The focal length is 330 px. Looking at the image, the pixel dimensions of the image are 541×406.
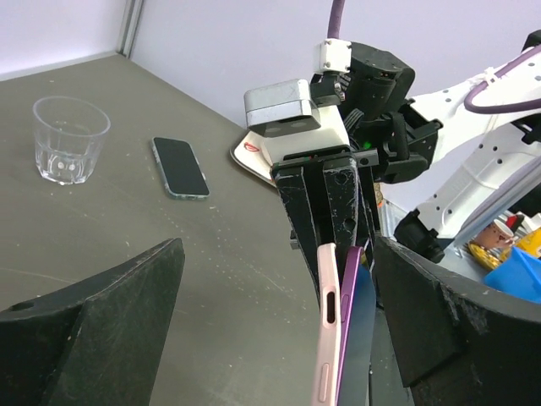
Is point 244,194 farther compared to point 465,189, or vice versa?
point 244,194

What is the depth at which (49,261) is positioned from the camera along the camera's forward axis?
35.7 cm

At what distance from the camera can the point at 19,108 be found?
1.634 feet

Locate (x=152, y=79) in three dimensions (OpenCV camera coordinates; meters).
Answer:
(-0.289, -0.294, 0.775)

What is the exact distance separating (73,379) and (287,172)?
179mm

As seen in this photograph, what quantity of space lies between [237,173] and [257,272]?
0.236m

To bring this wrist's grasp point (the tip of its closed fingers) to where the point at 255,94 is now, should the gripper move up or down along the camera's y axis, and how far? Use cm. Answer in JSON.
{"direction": "up", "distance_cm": 8.5}

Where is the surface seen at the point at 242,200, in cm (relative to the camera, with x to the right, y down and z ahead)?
(-6.0, -0.5, 60.5)

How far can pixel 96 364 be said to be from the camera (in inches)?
3.15

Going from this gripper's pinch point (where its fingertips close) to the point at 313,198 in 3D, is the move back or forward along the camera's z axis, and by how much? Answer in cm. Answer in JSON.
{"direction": "forward", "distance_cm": 8.6}

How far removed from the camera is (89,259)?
38.2 cm

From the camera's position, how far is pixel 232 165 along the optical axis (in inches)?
26.56

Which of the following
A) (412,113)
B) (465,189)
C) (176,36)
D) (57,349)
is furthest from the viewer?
(176,36)

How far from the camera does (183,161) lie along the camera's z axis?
593 millimetres

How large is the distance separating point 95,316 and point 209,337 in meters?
0.335

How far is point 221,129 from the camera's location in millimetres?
759

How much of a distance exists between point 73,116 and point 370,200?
0.409 meters

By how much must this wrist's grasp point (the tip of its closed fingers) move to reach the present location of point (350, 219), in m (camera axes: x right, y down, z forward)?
(0.051, -0.008, 0.077)

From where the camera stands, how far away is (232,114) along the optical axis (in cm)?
87.6

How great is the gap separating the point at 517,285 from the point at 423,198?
29.4 cm

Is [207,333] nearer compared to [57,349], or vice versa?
[57,349]

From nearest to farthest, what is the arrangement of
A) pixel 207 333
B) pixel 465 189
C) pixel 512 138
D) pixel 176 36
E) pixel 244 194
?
pixel 207 333
pixel 512 138
pixel 465 189
pixel 244 194
pixel 176 36

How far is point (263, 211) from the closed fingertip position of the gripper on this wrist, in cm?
46.4

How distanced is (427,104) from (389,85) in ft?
0.375

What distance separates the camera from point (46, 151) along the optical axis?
0.404m

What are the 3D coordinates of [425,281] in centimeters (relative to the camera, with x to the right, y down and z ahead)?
(4.5, 2.3, 9.7)

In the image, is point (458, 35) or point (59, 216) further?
point (458, 35)
